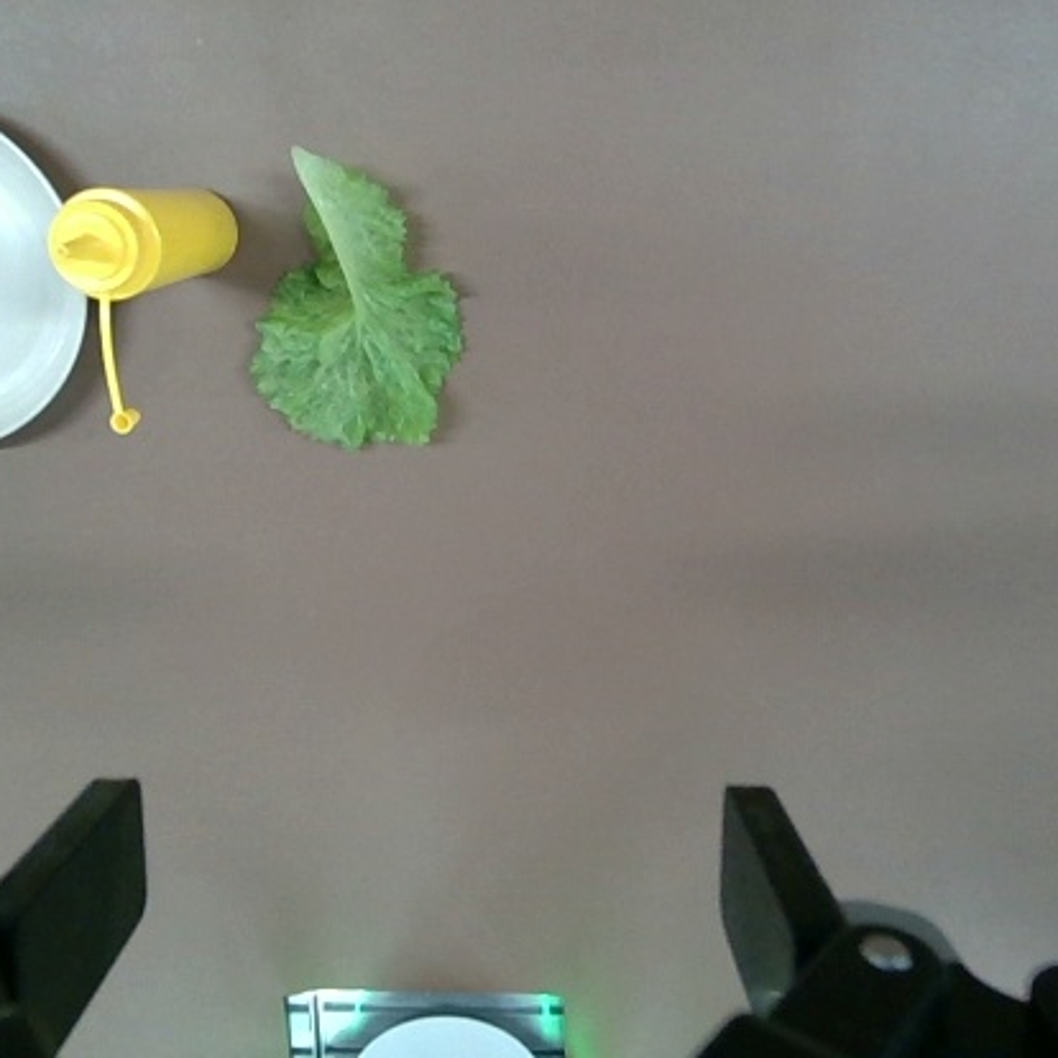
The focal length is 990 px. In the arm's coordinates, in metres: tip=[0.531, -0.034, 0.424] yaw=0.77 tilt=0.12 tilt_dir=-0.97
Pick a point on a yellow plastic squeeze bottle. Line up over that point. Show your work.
Yellow plastic squeeze bottle: pixel (118, 241)
Where the gripper would land: (495, 381)
Error right in the picture ~ -0.152 m
Error up in the picture ~ 0.087 m
Picture right, in the arm's axes = (cos(yaw), sin(yaw)) = (cos(0.77), sin(0.77)) = (0.718, 0.696)
Picture up, in the arm's axes = (-sin(yaw), cos(yaw)) = (-0.696, 0.718)
Move = error right * picture right + error up * picture up = -0.152 * (0.718, 0.696) + 0.087 * (-0.696, 0.718) = (-0.170, -0.043) m
New position = tip + move = (0.531, -0.034) + (-0.170, -0.043) = (0.361, -0.077) m
Length of the move = sqrt((-0.170)**2 + (-0.043)**2) = 0.175 m
Lined up before moving (within 0.02 m)? 0.175 >= 0.02, so no
